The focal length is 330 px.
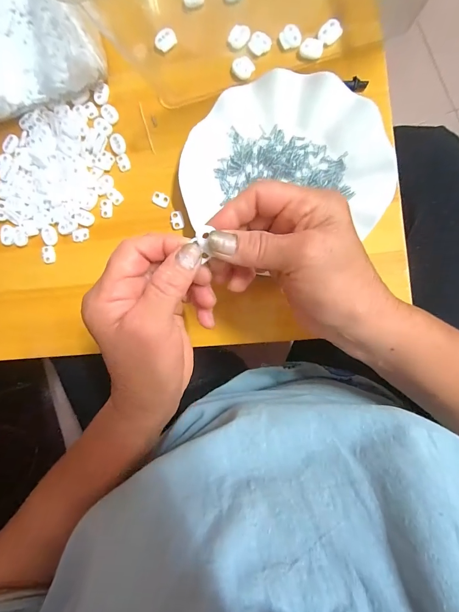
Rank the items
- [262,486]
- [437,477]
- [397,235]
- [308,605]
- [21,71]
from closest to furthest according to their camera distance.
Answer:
[308,605]
[437,477]
[262,486]
[397,235]
[21,71]

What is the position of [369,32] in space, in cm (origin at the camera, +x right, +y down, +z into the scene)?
(13.3, -26.0, 30.9)

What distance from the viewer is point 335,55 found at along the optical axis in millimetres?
313

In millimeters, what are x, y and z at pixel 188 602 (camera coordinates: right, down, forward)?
(-21, 148, 162)

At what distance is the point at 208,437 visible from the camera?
0.237 meters

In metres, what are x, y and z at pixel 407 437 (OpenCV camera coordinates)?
(0.110, 0.081, 0.200)

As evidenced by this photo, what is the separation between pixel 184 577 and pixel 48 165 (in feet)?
1.247

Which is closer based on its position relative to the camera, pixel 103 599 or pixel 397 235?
pixel 103 599

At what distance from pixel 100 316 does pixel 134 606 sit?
0.154 meters

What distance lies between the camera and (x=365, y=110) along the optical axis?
0.948 ft

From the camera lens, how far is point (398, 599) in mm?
150

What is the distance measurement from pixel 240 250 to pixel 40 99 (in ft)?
1.024

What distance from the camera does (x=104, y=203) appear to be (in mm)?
345

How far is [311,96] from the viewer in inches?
11.91

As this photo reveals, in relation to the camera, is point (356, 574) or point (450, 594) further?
point (356, 574)

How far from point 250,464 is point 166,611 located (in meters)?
0.087

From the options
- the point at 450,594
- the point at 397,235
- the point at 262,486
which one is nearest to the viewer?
the point at 450,594

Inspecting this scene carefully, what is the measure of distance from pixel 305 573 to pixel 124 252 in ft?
0.674

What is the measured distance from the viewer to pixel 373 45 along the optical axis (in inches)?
12.15

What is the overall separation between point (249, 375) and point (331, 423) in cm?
15.1

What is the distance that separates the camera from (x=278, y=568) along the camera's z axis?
16.9 centimetres

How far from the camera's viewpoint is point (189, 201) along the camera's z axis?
31.0cm
